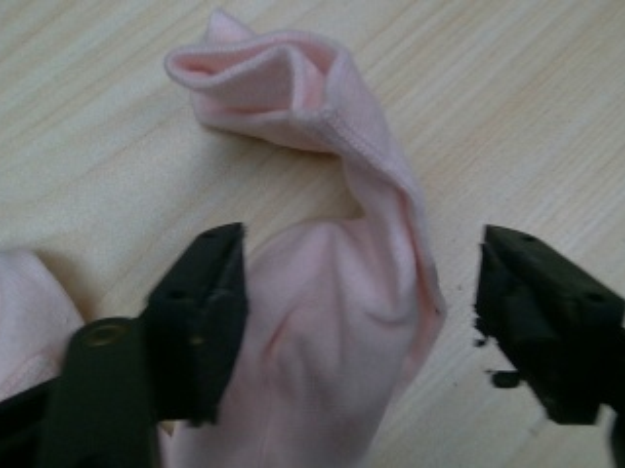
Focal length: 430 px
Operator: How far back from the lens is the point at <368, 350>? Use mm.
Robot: roughly 100 mm
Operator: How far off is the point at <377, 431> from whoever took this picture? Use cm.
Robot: roughly 11.5 cm
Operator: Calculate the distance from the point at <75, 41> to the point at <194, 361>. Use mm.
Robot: roughly 112 mm
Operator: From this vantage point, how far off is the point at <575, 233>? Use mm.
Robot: roughly 131 mm
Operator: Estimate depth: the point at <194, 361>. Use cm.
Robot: roughly 6.6 cm
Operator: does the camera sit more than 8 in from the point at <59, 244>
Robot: nope
